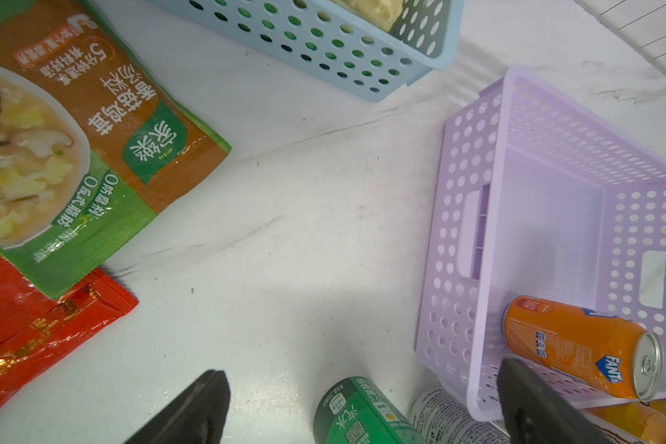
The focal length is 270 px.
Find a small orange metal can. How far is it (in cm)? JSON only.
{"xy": [583, 342], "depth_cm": 23.6}
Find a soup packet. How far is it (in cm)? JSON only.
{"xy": [76, 150], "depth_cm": 15.4}
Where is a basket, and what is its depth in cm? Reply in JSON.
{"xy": [561, 207], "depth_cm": 36.5}
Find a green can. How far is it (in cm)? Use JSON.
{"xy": [362, 431], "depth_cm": 18.2}
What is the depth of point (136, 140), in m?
0.17
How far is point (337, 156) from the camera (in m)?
0.24
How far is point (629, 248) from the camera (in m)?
0.34
